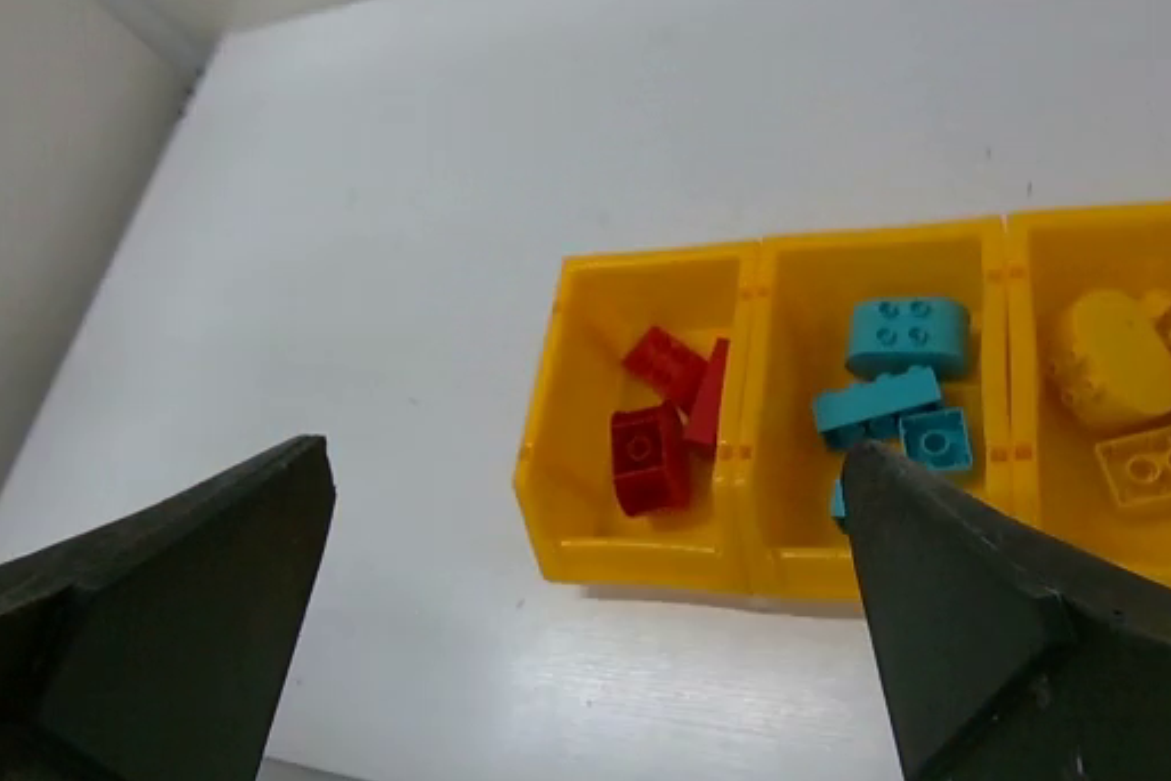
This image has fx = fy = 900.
Of the yellow lego at pixel (1158, 471) or the teal-blue brick at pixel (900, 334), which would a right-moving sweep hit last?
Answer:
The yellow lego
Seen from the camera, which direction should I sweep my arm to get from the yellow lego at pixel (1158, 471) over to the teal-blue brick at pixel (900, 334): right or left?
Answer:
Left
